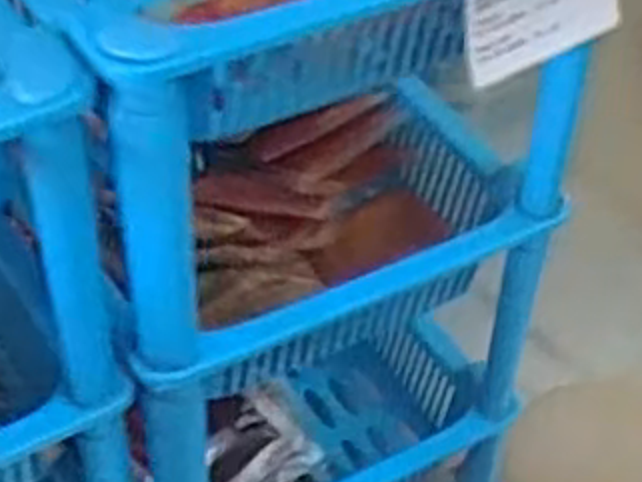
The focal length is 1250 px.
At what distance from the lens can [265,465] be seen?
1.980 feet

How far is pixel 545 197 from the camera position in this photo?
0.513 metres

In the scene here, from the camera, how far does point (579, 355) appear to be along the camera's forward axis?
2.375 feet

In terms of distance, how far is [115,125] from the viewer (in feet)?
1.262

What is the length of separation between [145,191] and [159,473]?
14.9 centimetres

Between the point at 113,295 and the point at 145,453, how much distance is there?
0.093 metres

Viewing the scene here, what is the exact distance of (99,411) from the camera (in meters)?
0.462

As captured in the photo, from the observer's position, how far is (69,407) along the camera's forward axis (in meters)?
0.460

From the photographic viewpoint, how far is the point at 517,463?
54.3 centimetres

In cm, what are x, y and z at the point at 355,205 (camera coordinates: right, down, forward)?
(1.6, -1.7, 59.0)

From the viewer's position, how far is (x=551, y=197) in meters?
0.514

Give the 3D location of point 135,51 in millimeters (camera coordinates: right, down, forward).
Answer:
(-54, -55, 373)

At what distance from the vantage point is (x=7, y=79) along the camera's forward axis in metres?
0.375

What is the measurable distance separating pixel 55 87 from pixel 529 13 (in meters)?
0.160

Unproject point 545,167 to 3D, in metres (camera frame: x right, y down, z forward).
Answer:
(0.091, -0.030, 0.509)
